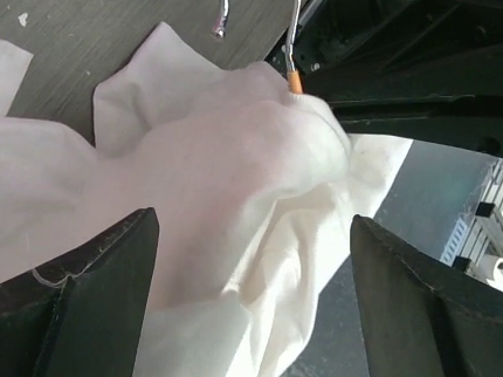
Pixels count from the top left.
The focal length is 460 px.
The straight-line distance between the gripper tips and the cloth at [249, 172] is 2.0 centimetres.
